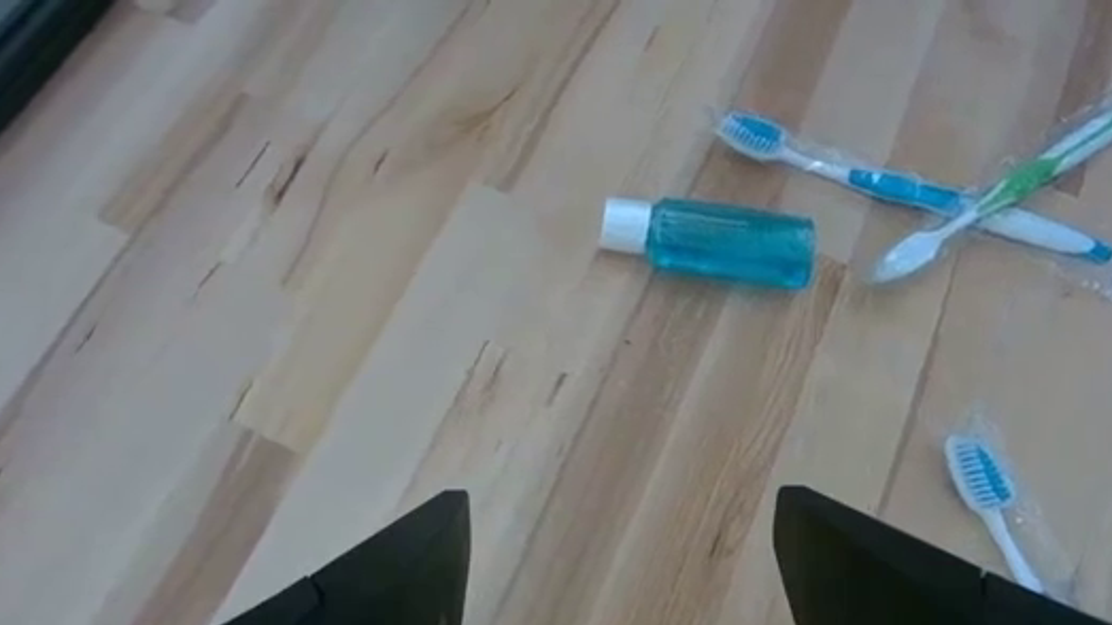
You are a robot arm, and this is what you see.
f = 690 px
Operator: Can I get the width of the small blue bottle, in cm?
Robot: 3.1 cm.
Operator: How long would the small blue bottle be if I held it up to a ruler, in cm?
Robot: 9.0 cm.
